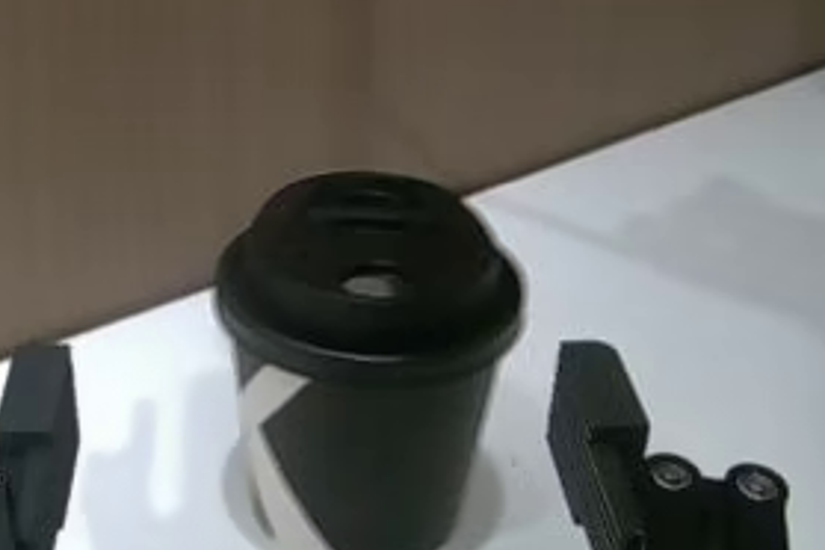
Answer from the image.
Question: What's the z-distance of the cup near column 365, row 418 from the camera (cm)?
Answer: Around 30.5 cm.

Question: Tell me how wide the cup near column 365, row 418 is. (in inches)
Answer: Around 3.0 in.

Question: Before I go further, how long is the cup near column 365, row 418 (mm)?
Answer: Around 115 mm.

